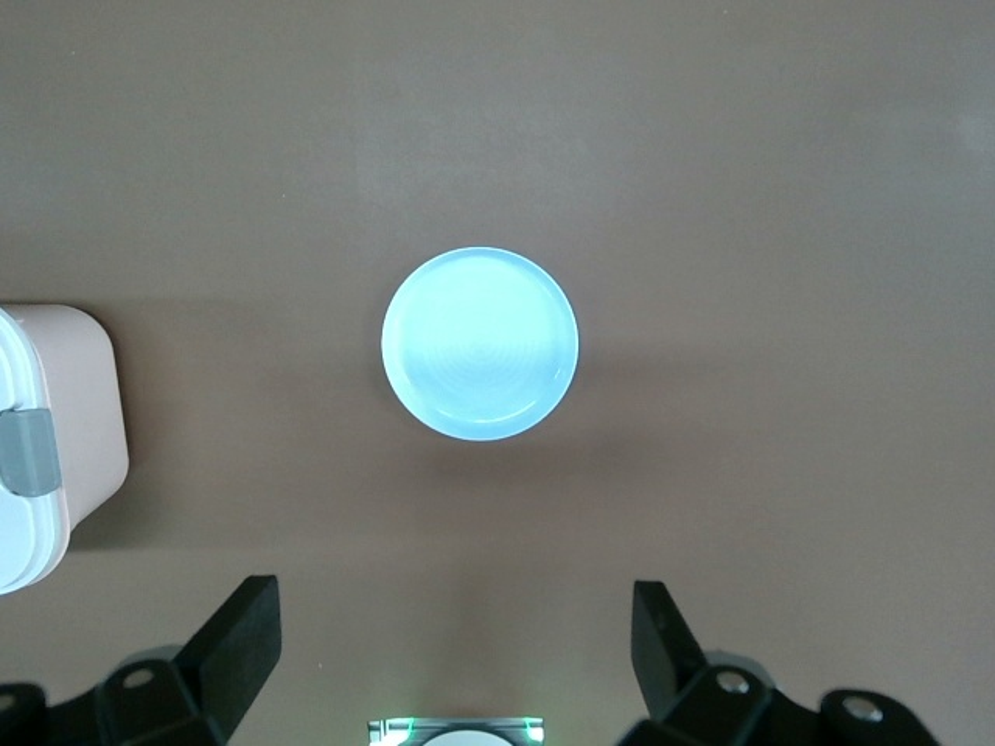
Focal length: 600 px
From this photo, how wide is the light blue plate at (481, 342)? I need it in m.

0.186 m, roughly.

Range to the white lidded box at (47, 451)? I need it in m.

It's roughly 0.443 m from the lens.

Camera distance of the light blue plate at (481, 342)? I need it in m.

Somewhere near 0.579 m.

